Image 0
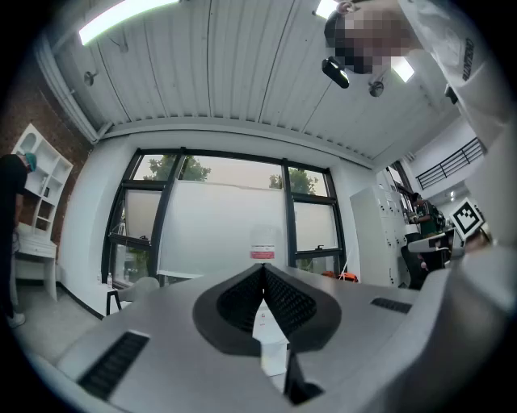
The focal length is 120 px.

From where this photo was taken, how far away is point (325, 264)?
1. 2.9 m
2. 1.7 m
2
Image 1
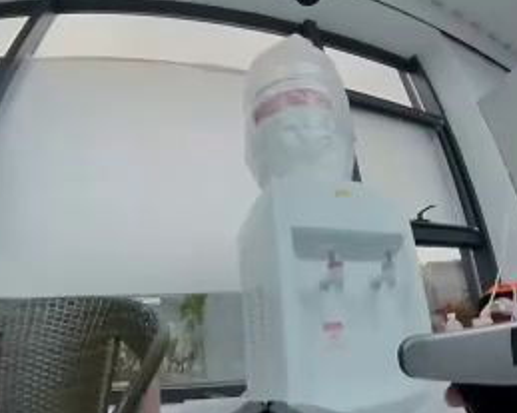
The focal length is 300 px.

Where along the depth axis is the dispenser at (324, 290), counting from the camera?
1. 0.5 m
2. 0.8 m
1
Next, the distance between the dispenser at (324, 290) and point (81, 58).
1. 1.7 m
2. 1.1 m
1
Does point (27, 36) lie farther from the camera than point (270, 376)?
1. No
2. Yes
2
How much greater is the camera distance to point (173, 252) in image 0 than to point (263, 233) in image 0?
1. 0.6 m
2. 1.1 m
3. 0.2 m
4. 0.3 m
4
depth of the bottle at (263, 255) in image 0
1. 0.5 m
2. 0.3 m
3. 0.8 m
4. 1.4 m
3
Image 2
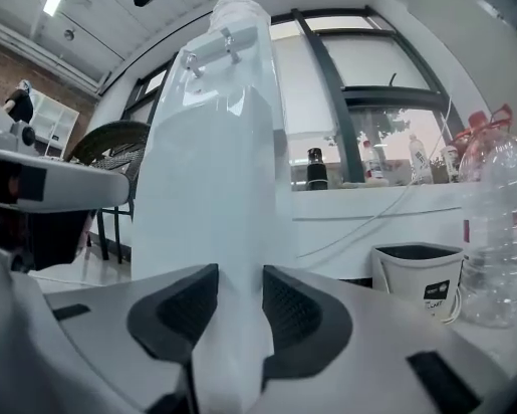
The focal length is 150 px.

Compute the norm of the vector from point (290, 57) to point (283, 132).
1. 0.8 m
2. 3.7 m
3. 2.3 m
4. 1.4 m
4
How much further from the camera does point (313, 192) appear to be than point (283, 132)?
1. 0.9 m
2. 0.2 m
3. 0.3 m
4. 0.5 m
3
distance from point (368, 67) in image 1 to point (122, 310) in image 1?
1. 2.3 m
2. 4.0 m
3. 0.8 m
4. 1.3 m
1
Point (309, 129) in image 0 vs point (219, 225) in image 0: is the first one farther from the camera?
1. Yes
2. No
1
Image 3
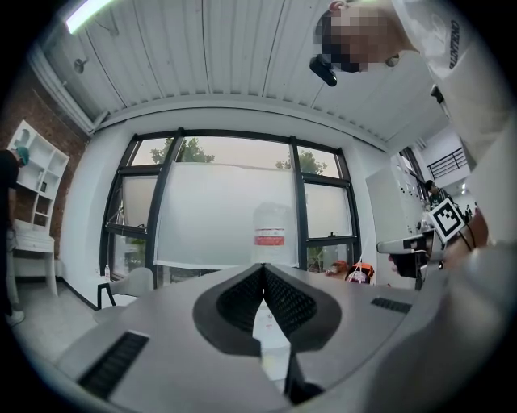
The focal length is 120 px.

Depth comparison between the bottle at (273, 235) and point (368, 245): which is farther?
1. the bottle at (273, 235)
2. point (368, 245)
2
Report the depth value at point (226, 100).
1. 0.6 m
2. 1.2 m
2
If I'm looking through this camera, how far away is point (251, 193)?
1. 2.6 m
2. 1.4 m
2
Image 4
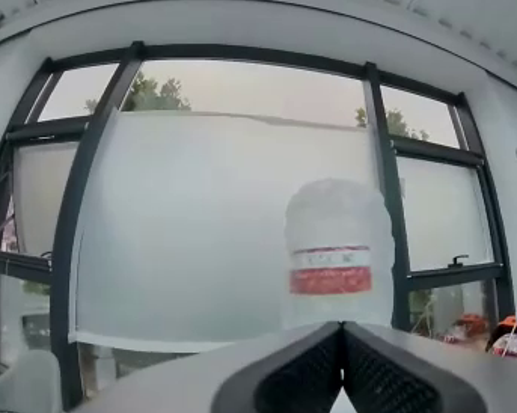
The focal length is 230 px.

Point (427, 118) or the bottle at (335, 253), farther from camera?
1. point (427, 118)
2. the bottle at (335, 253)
1
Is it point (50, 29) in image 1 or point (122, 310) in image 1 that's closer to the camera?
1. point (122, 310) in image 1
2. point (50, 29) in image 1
1
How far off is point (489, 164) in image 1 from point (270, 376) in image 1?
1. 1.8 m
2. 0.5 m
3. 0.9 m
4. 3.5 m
1
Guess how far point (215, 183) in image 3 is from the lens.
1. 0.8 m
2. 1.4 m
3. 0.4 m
2
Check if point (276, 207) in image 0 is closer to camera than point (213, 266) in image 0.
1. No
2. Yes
1
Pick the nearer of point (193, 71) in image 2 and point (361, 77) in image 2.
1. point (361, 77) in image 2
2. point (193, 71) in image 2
2
